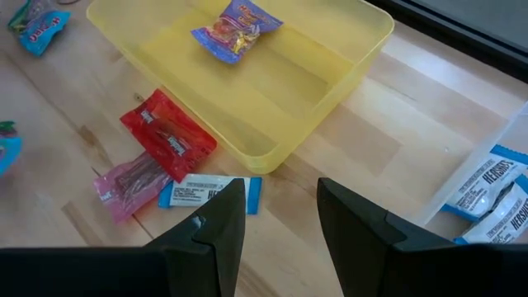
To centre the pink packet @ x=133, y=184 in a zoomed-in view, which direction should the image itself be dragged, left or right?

right

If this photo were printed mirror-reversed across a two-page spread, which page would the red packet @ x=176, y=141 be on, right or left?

right

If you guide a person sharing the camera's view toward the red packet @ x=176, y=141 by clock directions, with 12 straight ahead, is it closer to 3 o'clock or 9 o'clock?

9 o'clock

